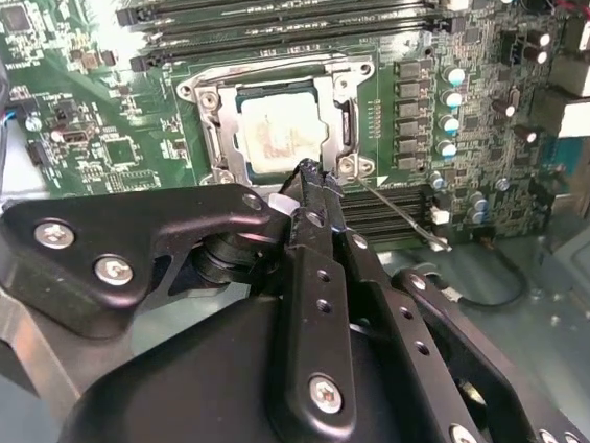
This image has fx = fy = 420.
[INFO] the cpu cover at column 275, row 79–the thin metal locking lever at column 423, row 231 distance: 5 inches
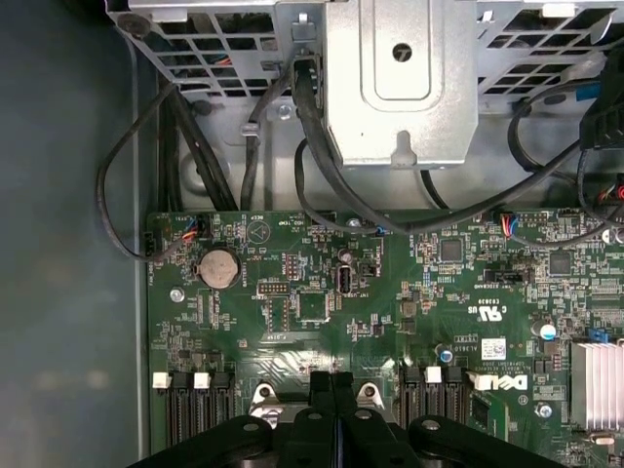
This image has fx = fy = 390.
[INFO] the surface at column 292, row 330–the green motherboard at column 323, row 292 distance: 1 inch
